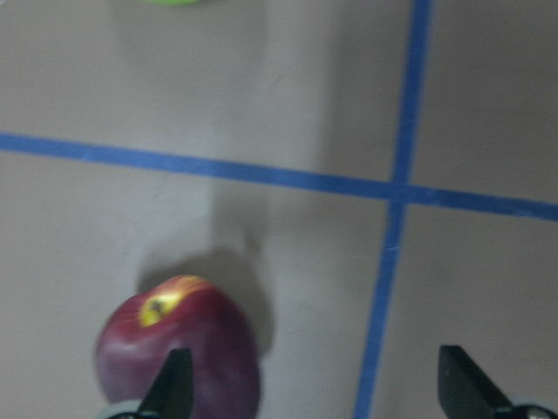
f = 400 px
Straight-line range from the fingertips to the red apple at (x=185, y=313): 2.4 in.
